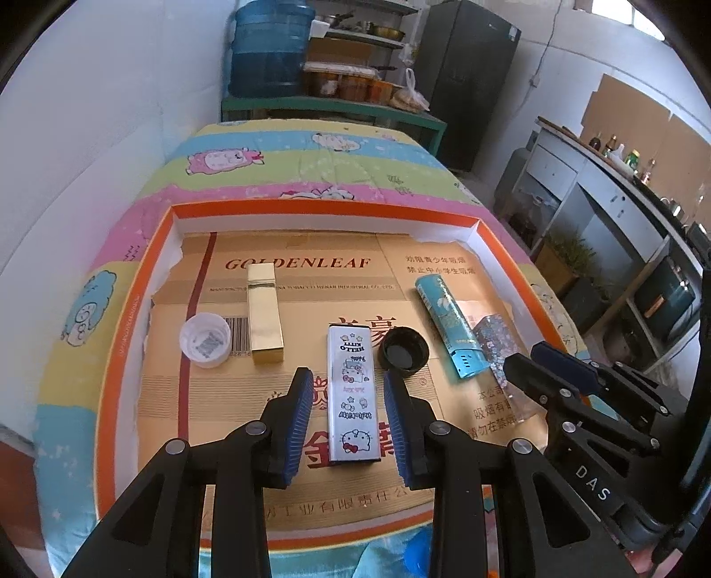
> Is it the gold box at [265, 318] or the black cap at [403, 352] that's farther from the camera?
black cap
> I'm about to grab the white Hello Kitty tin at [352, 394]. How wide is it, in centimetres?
2.5
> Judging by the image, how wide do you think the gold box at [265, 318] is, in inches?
0.7
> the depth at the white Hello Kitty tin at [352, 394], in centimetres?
13.7
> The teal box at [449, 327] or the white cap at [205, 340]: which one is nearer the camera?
white cap
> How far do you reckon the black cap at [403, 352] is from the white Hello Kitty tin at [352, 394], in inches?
1.8
